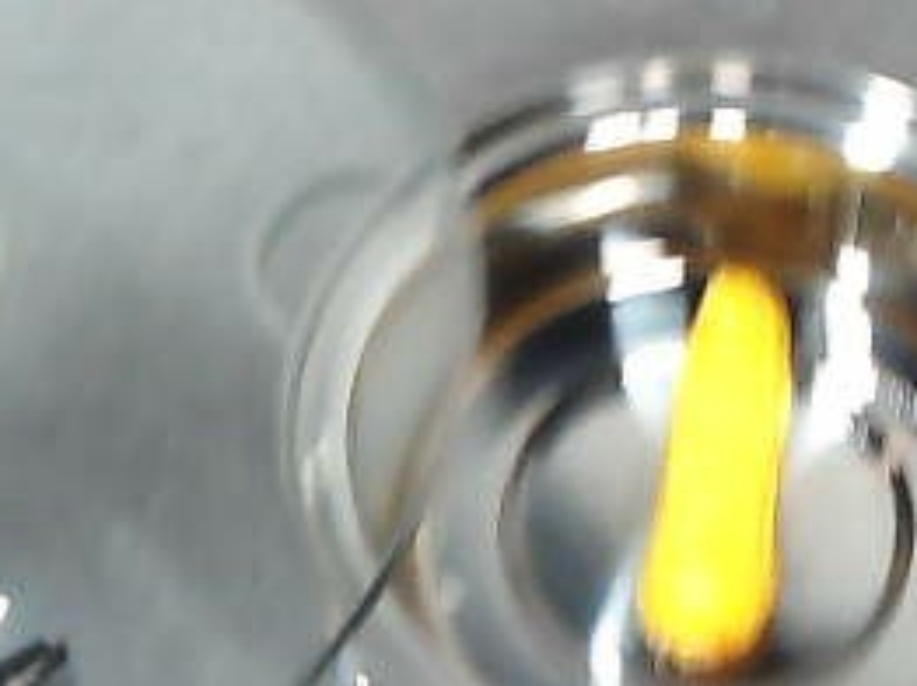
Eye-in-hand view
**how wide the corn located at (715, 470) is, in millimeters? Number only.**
37

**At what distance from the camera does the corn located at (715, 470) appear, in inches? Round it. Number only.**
19

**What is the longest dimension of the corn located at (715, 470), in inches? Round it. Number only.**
5

